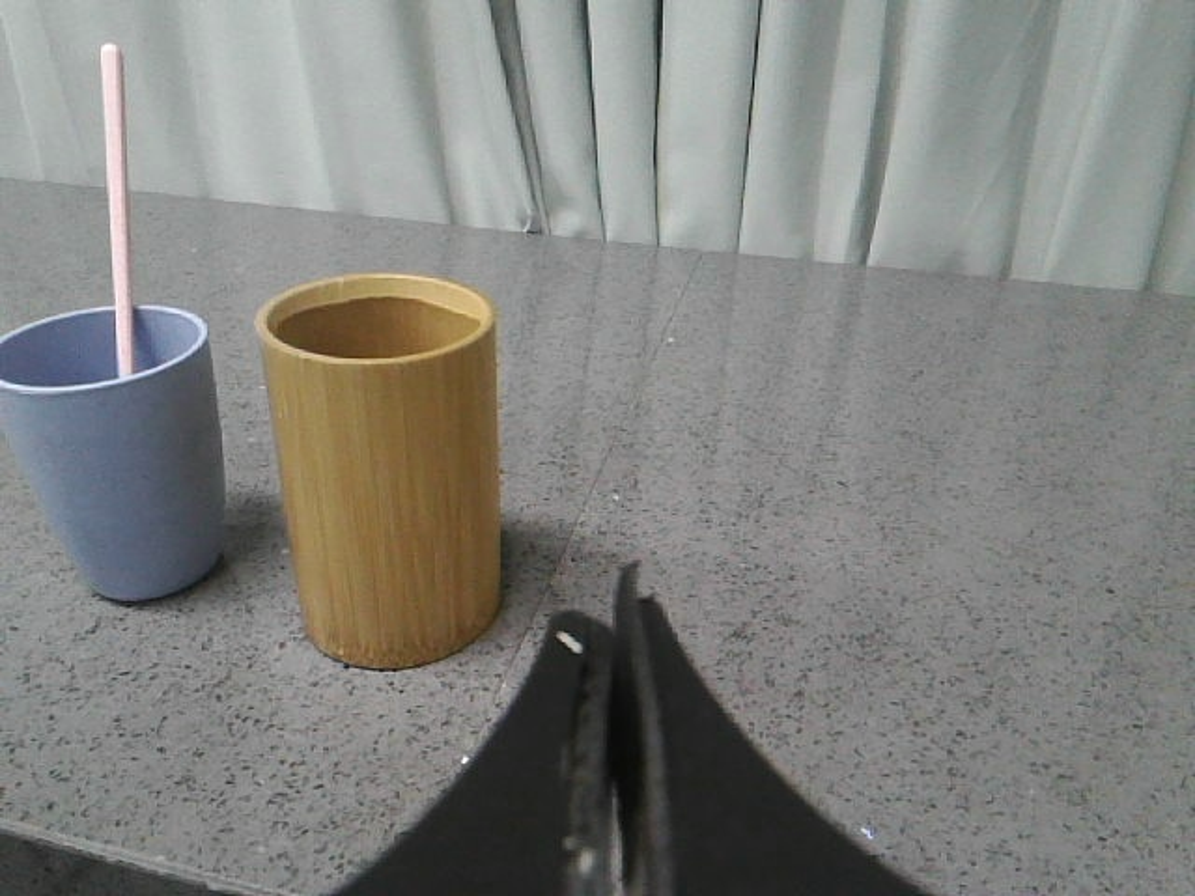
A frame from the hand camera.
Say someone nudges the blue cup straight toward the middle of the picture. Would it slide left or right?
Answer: right
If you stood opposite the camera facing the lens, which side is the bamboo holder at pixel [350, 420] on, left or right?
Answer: right
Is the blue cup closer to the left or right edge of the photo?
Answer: left
